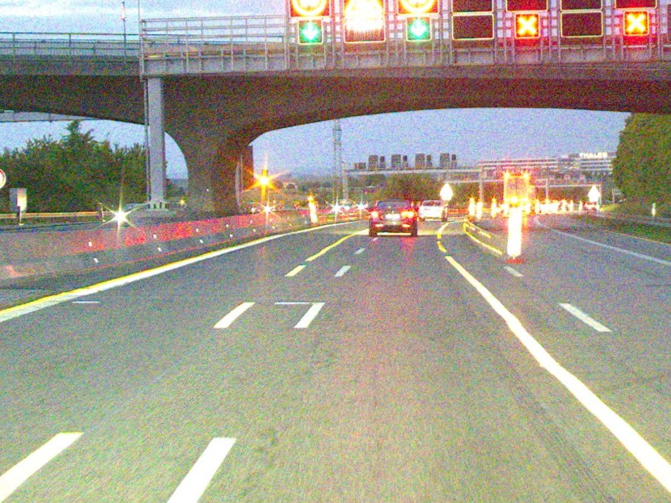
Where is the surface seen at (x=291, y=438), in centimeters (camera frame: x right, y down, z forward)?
(-28, 117, 1438)

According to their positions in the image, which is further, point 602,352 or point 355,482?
point 602,352

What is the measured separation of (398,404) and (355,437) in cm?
224

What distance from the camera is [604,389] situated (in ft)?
59.0

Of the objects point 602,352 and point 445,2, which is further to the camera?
point 445,2

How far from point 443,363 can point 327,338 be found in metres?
3.79

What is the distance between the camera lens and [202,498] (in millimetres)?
11539

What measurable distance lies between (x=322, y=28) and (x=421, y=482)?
63875 millimetres

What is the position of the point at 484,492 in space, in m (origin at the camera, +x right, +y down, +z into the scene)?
(0.76, 1.23, 11.65)

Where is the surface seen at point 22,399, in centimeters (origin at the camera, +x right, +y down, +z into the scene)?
(-233, 110, 1700)

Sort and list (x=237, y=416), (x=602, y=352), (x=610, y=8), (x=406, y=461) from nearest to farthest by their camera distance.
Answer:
(x=406, y=461) → (x=237, y=416) → (x=602, y=352) → (x=610, y=8)

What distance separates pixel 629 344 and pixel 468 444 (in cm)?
996

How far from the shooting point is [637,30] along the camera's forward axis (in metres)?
74.9

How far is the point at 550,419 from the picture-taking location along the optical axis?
15.4m

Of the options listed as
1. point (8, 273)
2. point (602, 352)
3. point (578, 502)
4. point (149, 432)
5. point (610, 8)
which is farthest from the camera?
point (610, 8)

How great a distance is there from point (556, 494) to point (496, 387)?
6508mm

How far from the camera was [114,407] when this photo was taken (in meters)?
16.4

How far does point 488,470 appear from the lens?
12.7 meters

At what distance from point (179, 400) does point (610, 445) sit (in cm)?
418

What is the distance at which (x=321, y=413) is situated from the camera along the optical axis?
1595 cm

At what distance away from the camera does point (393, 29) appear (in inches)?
2977

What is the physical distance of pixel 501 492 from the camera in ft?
38.6

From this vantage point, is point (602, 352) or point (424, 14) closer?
point (602, 352)
